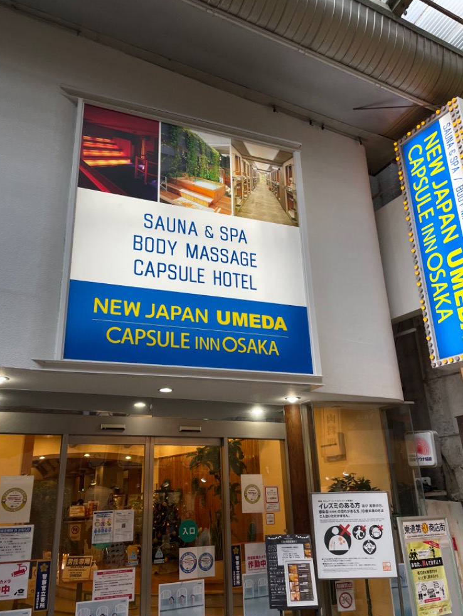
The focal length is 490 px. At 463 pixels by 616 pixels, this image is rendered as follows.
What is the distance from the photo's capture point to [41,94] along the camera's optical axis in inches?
175

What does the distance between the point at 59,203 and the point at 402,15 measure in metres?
3.99

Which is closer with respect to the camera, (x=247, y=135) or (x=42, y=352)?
(x=42, y=352)

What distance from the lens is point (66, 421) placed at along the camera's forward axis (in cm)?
466

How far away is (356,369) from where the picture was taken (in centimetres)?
508

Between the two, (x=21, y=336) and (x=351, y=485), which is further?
(x=351, y=485)

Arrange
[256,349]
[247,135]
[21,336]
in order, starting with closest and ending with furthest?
[21,336]
[256,349]
[247,135]

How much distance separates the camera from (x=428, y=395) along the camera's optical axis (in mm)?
6922

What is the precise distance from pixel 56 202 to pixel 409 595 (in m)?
4.94

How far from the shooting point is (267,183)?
5183 millimetres

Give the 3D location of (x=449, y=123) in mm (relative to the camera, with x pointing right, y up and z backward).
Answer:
(2336, 1977, -5193)

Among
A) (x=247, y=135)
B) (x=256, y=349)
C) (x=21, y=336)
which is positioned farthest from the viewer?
(x=247, y=135)

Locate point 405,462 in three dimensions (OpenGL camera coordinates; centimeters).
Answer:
(193, -171, -538)

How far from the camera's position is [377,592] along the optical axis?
5.04 metres

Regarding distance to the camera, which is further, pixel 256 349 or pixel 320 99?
pixel 320 99

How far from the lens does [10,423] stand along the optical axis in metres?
4.45

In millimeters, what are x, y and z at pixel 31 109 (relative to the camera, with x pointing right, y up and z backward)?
(-1790, 1776, -4332)

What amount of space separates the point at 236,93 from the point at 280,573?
201 inches

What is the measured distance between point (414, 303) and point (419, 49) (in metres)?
2.74

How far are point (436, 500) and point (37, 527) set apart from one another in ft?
15.9

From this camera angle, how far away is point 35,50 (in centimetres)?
454

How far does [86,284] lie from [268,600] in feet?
11.7

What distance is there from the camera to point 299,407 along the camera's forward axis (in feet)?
18.0
